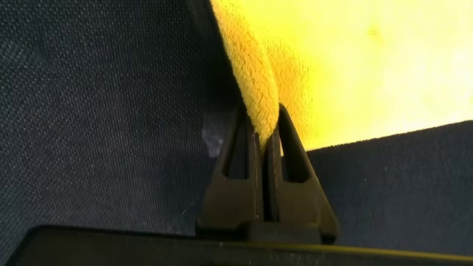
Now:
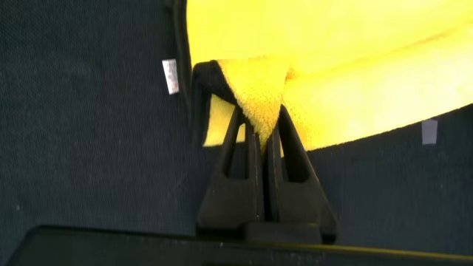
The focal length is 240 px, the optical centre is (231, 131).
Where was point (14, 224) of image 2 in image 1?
out of view
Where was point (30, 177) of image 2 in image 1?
out of view
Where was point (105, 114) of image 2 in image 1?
[61, 126]
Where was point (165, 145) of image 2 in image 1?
[162, 167]
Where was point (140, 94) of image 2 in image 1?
[119, 91]
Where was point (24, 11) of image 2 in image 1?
out of view
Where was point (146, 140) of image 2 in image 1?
[133, 161]
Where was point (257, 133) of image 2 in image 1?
on the gripper
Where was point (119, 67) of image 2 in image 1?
[76, 45]
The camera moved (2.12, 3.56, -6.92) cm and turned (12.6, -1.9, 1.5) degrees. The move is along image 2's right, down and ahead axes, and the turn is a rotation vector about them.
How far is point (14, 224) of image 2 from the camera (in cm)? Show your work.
Same point in image 1: out of view, so can't triangulate
Depth ≈ 16.6 cm
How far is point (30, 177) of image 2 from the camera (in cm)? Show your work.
Same point in image 1: out of view, so can't triangulate
Depth ≈ 16.6 cm
